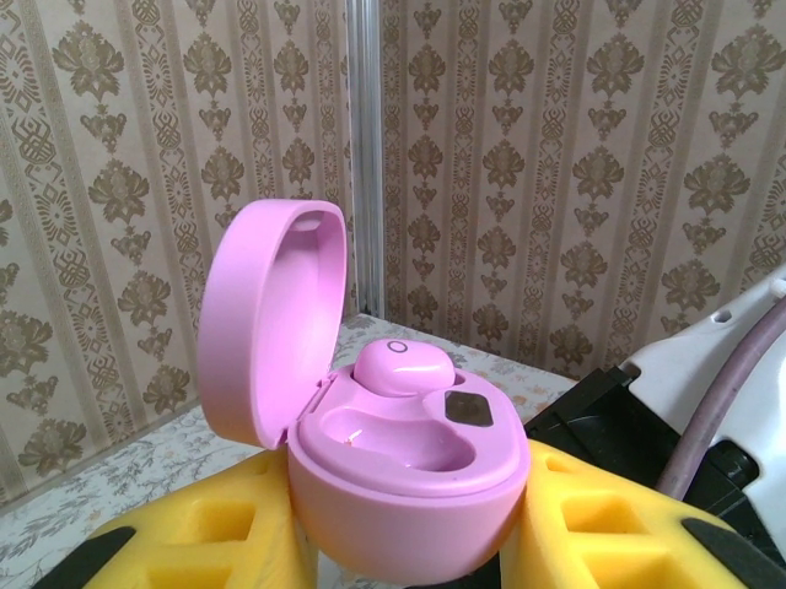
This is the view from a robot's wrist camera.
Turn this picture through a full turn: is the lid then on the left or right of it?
Left.
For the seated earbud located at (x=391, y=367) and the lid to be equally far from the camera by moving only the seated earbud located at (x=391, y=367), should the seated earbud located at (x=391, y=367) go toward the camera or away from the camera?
Toward the camera.
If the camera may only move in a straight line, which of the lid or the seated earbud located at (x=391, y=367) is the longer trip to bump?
The seated earbud.
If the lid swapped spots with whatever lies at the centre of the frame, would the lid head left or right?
Right.
